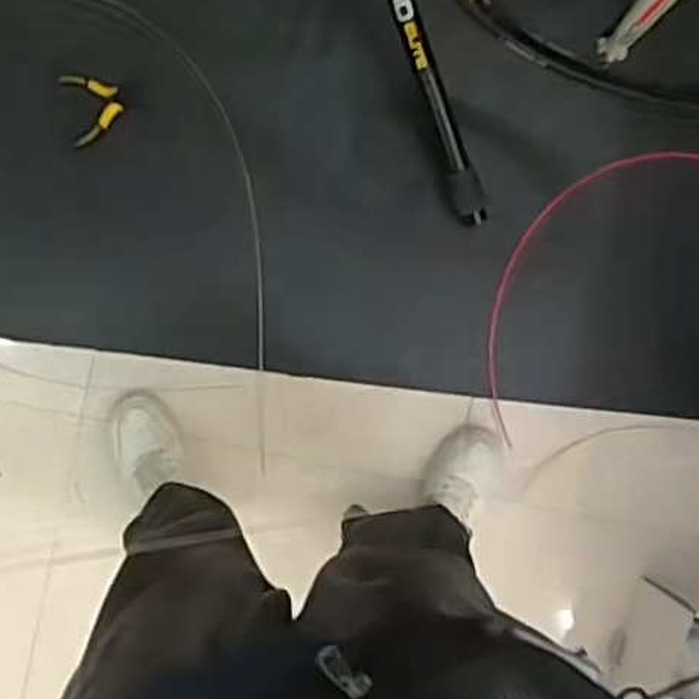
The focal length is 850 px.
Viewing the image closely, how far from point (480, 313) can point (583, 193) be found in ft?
0.80

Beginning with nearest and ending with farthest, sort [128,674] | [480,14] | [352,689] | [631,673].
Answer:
1. [352,689]
2. [128,674]
3. [480,14]
4. [631,673]

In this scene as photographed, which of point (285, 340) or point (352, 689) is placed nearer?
point (352, 689)

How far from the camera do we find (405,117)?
53.39 inches

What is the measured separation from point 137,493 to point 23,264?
39.6cm

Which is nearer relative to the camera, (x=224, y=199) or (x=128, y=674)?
(x=128, y=674)

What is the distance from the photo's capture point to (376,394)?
54.68 inches

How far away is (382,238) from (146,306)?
15.95 inches

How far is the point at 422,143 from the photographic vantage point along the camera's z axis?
135.1 centimetres

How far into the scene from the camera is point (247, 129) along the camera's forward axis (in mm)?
1432

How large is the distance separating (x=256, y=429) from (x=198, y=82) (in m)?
0.54

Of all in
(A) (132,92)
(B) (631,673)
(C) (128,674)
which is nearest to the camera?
(C) (128,674)

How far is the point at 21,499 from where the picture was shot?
132.3 cm

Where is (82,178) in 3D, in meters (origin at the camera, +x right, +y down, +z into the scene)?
(-0.417, -0.266, 1.304)

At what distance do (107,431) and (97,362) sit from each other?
106 millimetres

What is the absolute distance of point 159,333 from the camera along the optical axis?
1314 millimetres

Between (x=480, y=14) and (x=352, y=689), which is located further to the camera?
(x=480, y=14)

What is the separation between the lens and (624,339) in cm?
137.0

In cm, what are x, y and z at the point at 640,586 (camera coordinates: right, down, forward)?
(47.8, 39.2, 141.9)

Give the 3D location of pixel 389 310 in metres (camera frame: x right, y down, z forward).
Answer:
(0.066, -0.066, 1.442)

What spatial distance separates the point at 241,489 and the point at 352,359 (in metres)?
0.30

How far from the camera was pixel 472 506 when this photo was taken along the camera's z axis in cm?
130.2

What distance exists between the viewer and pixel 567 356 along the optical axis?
1357 mm
